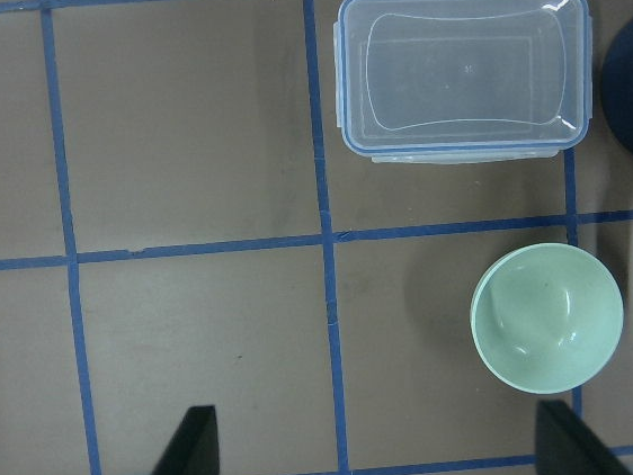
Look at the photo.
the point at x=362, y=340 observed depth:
51 cm
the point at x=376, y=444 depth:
52 cm
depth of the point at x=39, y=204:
50 cm
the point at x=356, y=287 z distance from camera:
51 cm
